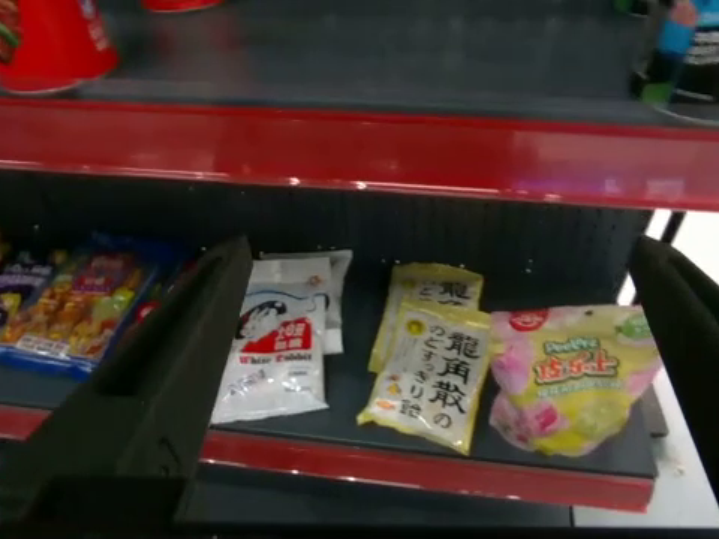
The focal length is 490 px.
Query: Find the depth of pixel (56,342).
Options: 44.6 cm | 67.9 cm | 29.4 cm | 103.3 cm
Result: 67.9 cm
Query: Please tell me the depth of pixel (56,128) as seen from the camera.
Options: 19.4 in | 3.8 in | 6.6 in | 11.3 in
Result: 11.3 in
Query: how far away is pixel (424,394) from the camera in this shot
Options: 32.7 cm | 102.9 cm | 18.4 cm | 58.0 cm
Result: 58.0 cm
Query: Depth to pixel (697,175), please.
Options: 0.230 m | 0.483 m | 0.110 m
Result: 0.230 m
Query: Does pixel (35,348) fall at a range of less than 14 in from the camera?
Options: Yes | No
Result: No
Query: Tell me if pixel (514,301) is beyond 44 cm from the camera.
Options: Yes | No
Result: Yes
